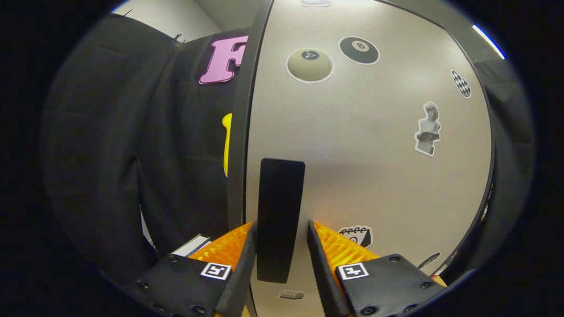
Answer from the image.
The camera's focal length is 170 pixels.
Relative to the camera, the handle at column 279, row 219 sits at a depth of 14 cm.
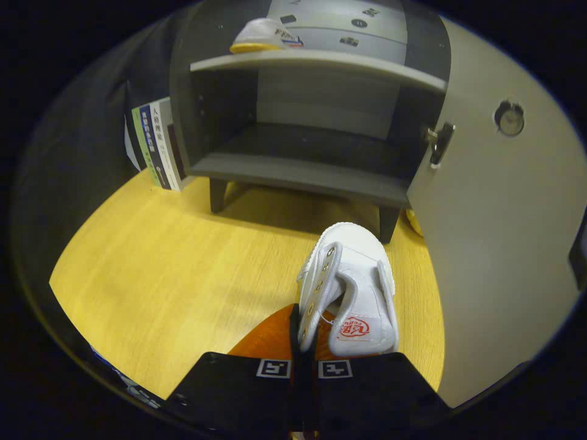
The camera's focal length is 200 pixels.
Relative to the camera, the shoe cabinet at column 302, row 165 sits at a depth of 30 cm.
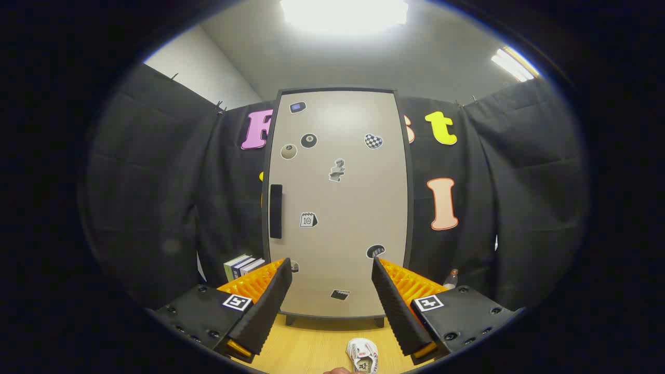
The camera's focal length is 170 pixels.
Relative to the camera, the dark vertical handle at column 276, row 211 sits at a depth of 40 cm.
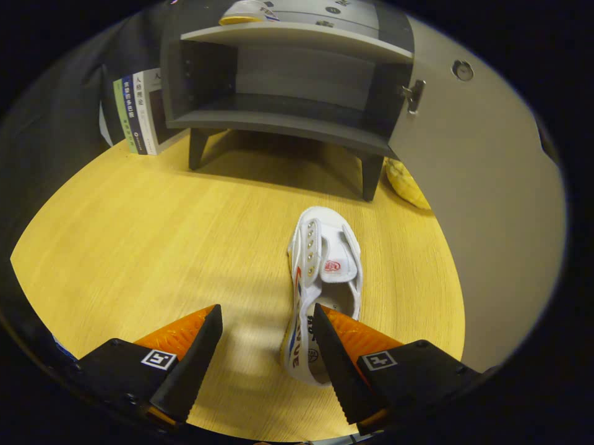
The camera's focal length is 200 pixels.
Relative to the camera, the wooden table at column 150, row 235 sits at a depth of 23 cm.
